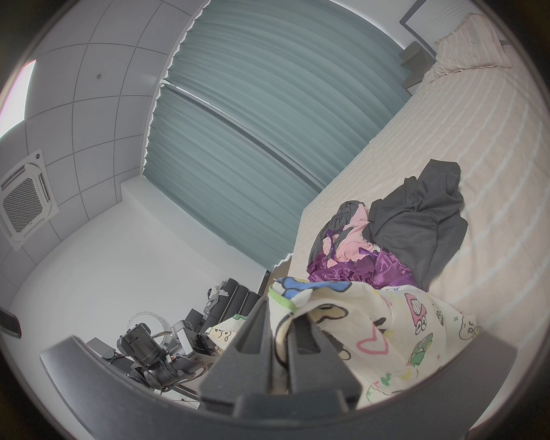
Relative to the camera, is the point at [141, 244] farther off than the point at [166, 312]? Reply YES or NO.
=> YES.
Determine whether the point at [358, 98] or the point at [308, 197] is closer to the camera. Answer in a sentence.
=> The point at [358, 98] and the point at [308, 197] differ in depth, and the closer of them is the point at [358, 98].
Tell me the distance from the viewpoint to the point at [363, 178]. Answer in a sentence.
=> The depth of the point at [363, 178] is 2.4 ft.
